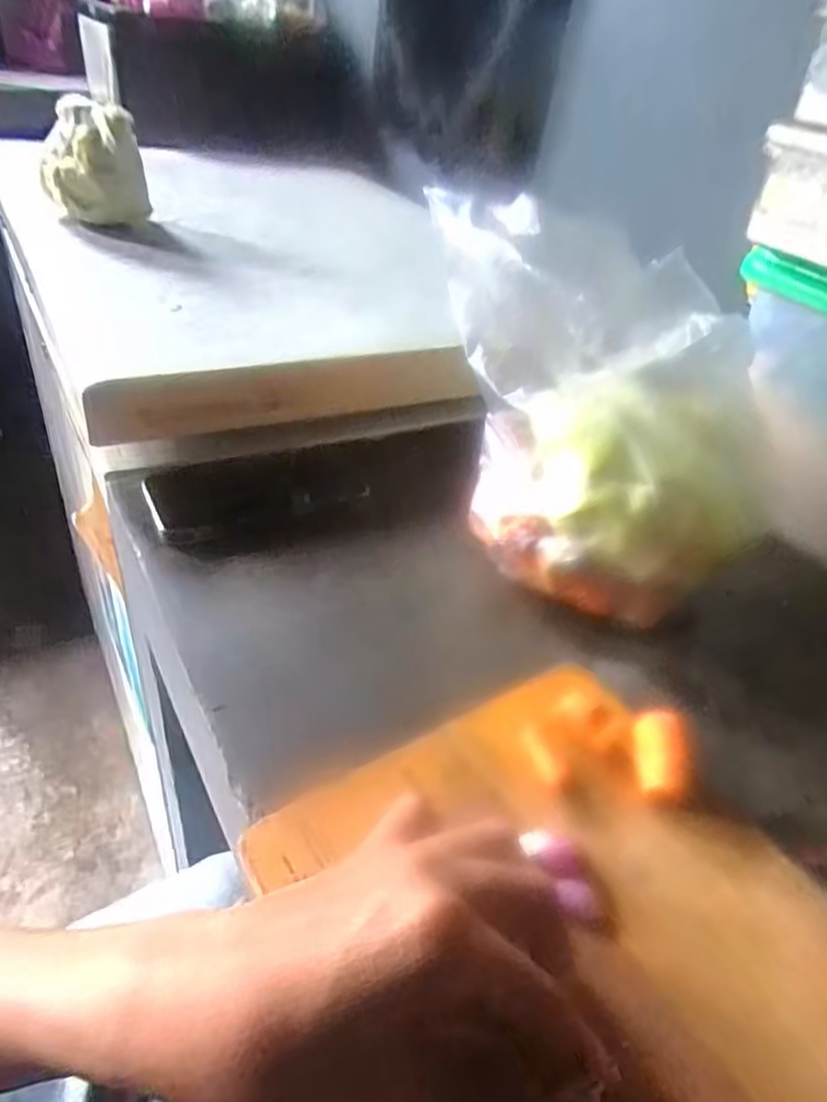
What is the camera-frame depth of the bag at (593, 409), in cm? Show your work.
Opposite edges: (579, 224), (632, 626)
Real span across the view ≈ 24.8 cm
Apparent span = √((632 - 579)² + (626 - 224)²) = 405 px
Focal length ≈ 690 px
Distance = focal length · real span / apparent span = 690 · 24.8 / 405 = 42.3 cm
